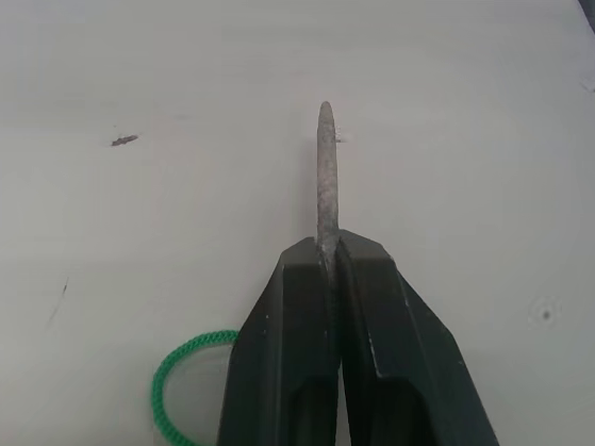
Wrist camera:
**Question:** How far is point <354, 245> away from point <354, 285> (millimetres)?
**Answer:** 14 millimetres

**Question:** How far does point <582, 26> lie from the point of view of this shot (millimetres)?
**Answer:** 164 millimetres

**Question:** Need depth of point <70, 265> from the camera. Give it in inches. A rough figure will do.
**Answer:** 4 inches

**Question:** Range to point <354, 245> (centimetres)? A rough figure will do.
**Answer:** 8 centimetres

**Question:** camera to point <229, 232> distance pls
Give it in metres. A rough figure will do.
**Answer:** 0.11 metres

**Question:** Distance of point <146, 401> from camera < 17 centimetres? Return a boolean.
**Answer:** true

